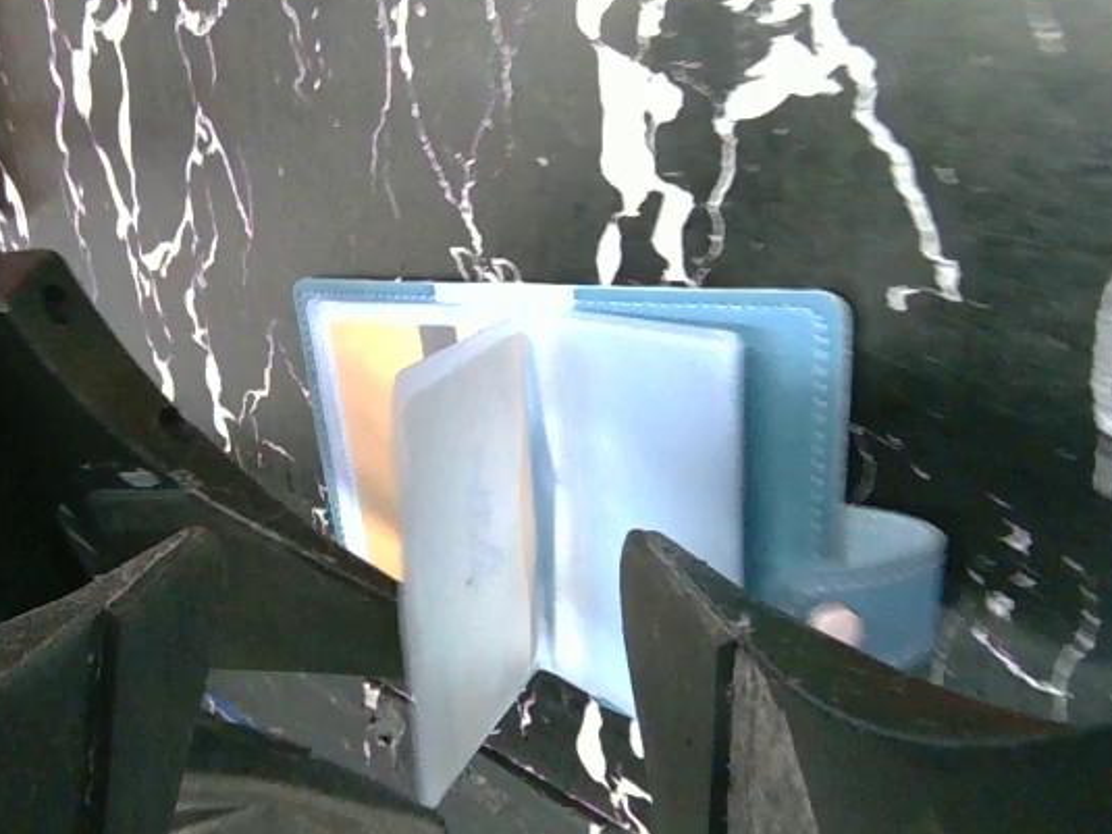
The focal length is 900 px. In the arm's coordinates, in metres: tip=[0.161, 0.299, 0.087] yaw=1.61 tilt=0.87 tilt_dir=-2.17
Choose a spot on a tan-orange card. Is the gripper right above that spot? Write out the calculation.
Tan-orange card: pixel (366, 425)
Going straight down, the gripper lands at: (622, 445)
Offset right in the image ≈ -0.080 m
Offset up in the image ≈ -0.017 m, ignoring height (the point only appears above the landing spot because of the viewpoint)
Image right, in the arm's axes = (cos(yaw), sin(yaw)) = (cos(1.61), sin(1.61)) = (-0.039, 0.999)
Image up, in the arm's axes = (-sin(yaw), cos(yaw)) = (-0.999, -0.039)
Move = offset right · image right + offset up · image up = -0.080 · (-0.039, 0.999) + (-0.017) · (-0.999, -0.039) = (0.020, -0.079) m
New position = tip + move = (0.161, 0.299) + (0.020, -0.079) = (0.181, 0.220) m
Length of the move = √(0.020² + (-0.079)²) = 0.081 m
Lined up (within 0.02 m)? 0.081 ≥ 0.02, so no
